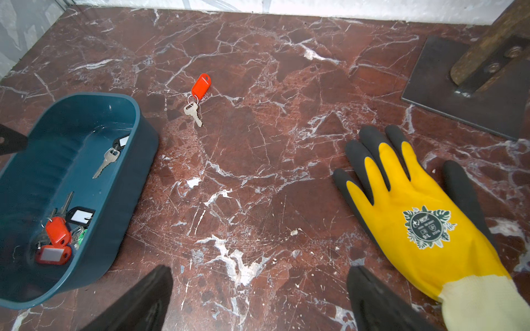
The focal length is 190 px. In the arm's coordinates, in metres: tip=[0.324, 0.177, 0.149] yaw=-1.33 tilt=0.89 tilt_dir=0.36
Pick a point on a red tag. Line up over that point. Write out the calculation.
Red tag: at (199, 94)
Where the gripper would land: (276, 263)
Gap right in the image ≈ -0.126 m
Gap up in the image ≈ 0.249 m
Image right, in the arm's axes = (cos(yaw), sin(yaw)) = (cos(-1.33), sin(-1.33)) = (0.238, -0.971)
Image up, in the arm's axes = (-sin(yaw), cos(yaw)) = (0.971, 0.238)
Move = gap right × image right + gap up × image up = -0.126 × (0.238, -0.971) + 0.249 × (0.971, 0.238) = (0.212, 0.182) m
New position = tip + move = (0.324, 0.177) + (0.212, 0.182) = (0.536, 0.359) m
Length of the move = √(0.212² + 0.182²) = 0.279 m
Lined up before moving (within 0.02 m)? 0.279 ≥ 0.02, so no
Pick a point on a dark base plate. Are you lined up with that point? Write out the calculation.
Dark base plate: at (437, 83)
Where the gripper would land: (276, 263)
Gap right in the image ≈ 0.254 m
Gap up in the image ≈ 0.235 m
Image right, in the arm's axes = (cos(yaw), sin(yaw)) = (cos(-1.33), sin(-1.33)) = (0.238, -0.971)
Image up, in the arm's axes = (-sin(yaw), cos(yaw)) = (0.971, 0.238)
Move = gap right × image right + gap up × image up = 0.254 × (0.238, -0.971) + 0.235 × (0.971, 0.238) = (0.289, -0.191) m
New position = tip + move = (0.324, 0.177) + (0.289, -0.191) = (0.613, -0.014) m
Length of the move = √(0.289² + (-0.191)²) = 0.346 m
Lined up (within 0.02 m)? 0.346 ≥ 0.02, so no
